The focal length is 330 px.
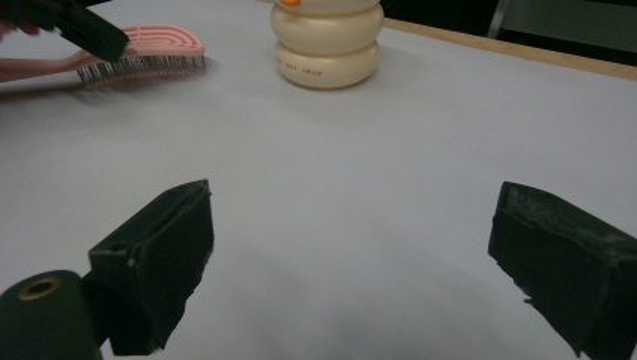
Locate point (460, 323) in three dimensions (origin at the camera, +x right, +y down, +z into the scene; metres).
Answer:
(0.064, 0.065, 0.147)

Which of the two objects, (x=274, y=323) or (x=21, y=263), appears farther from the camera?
(x=21, y=263)

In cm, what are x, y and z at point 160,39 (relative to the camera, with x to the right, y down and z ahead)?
(-15.4, -13.6, 31.6)

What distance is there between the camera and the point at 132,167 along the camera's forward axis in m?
0.23

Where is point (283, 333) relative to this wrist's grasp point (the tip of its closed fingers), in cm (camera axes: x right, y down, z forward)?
(-2.4, 6.2, 3.2)

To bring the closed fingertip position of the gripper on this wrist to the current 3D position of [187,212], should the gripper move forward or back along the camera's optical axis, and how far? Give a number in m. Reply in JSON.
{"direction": "back", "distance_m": 0.039}

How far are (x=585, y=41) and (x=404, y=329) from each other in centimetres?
173.0

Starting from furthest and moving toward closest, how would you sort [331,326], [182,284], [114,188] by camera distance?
[114,188]
[331,326]
[182,284]

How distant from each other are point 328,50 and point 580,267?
0.815ft

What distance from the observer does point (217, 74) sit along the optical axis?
0.33 metres

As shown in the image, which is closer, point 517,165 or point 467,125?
point 517,165

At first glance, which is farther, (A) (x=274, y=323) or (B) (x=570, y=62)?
(B) (x=570, y=62)

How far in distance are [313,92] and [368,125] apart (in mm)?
71

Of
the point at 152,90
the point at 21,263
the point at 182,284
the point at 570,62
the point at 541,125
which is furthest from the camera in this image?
the point at 570,62

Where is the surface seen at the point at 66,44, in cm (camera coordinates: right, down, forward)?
(-30.7, -16.6, 39.6)

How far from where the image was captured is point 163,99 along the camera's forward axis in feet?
0.97

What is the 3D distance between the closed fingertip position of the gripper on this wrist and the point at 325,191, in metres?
0.10

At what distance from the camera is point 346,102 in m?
0.29

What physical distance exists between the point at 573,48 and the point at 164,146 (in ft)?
5.72

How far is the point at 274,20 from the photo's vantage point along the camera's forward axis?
0.921 feet

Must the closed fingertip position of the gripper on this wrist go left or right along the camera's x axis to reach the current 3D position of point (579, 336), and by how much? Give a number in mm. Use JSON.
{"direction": "right", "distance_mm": 43}

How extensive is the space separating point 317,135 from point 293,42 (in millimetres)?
89

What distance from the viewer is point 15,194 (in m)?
0.21

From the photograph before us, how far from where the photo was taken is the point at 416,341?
14.1 centimetres

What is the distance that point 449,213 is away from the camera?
0.19 metres

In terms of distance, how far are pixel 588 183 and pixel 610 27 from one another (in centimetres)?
156.8

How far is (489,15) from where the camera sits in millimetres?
1470
